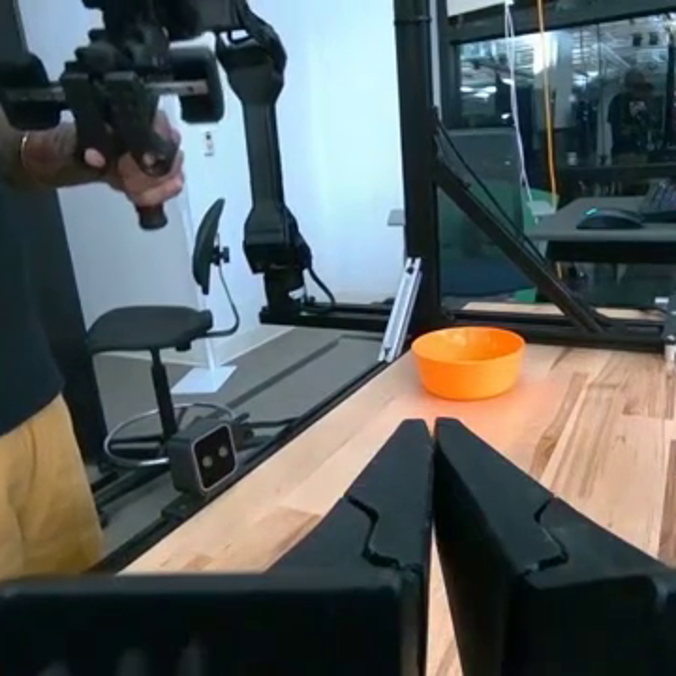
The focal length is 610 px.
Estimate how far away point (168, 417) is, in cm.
217.9
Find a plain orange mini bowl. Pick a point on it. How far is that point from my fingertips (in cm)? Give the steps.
Where the fingertips would meet: at (437, 443), depth ≈ 10.9 cm
Plain orange mini bowl: at (472, 382), depth ≈ 61.4 cm
Ahead = object depth - fingertip depth = 61.4 - 10.9 = 50.5 cm
Right of the fingertips ≈ 8.4 cm
Down from the fingertips ≈ 2.4 cm
Straight-line distance = √(ahead² + right² + down²) = √(50.5² + 8.4² + 2.4²) = 51.3 cm
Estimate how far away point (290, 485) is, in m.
0.489
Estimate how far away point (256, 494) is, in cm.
48.0
